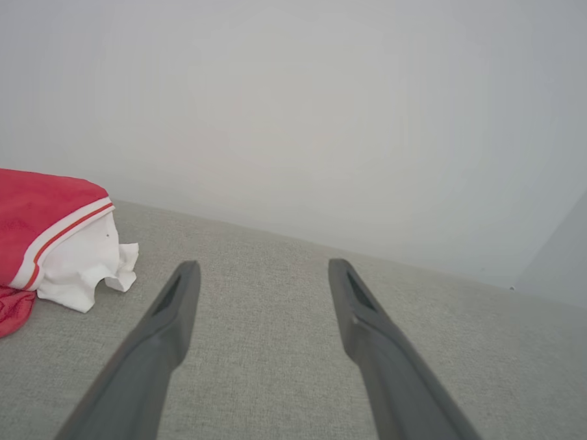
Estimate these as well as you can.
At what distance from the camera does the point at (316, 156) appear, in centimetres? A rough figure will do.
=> Approximately 59 centimetres.
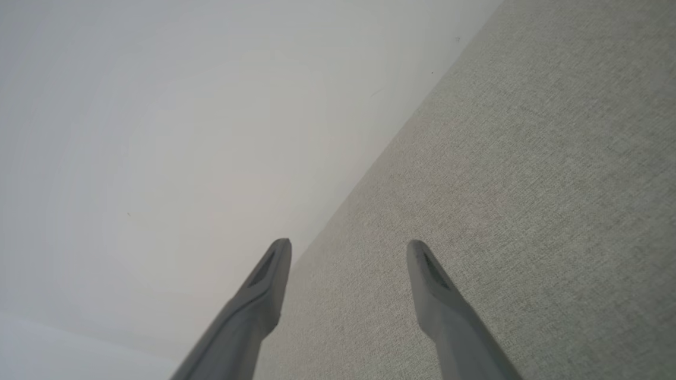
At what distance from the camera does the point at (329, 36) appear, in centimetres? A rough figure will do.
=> Approximately 50 centimetres.
